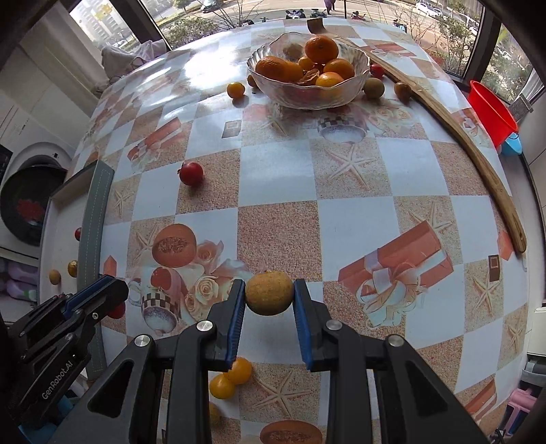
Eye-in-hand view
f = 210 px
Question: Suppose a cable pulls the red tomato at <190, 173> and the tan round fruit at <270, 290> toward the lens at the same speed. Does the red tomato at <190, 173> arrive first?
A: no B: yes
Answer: A

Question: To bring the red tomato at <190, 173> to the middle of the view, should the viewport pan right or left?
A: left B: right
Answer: A

